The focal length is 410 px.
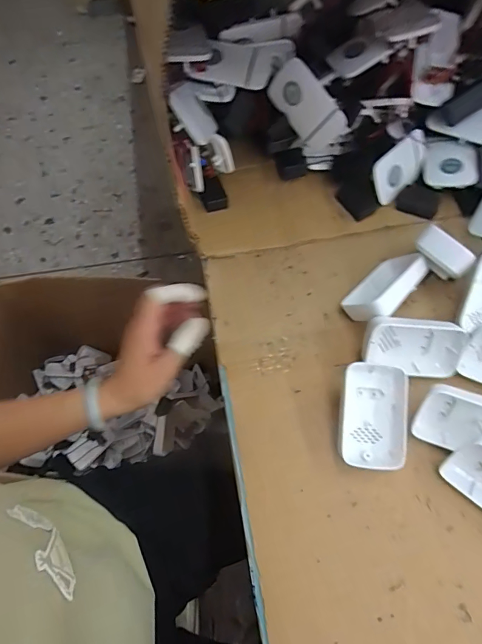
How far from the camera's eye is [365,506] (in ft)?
1.227

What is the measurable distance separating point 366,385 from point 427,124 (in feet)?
1.195

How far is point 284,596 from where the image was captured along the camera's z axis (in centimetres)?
34.7

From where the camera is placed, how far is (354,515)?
0.371 m

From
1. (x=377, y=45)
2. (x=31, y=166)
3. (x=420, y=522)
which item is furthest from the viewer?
(x=31, y=166)

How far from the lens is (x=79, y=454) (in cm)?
80.7

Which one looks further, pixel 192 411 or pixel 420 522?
pixel 192 411

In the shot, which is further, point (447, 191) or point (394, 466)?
point (447, 191)

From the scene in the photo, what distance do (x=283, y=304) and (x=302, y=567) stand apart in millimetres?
269

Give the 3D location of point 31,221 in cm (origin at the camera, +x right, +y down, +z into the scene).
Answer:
(-77.2, -37.0, 149.9)

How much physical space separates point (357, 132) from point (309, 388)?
0.364 metres

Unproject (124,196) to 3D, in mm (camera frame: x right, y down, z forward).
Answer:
(-454, -485, 1592)

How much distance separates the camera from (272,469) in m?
0.397

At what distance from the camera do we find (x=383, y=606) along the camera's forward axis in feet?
1.114

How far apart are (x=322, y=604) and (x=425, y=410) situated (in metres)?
0.202

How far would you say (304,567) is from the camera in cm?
35.6

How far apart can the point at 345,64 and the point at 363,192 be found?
144 mm

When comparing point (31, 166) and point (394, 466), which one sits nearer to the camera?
point (394, 466)

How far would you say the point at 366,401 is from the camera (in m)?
0.409

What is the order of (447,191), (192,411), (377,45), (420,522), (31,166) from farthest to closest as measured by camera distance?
(31,166)
(192,411)
(447,191)
(377,45)
(420,522)

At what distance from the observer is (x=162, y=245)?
1430 mm

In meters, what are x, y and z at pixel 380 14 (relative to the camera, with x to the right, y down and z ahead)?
(0.159, -0.350, 0.490)

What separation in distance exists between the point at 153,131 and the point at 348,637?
6.018ft
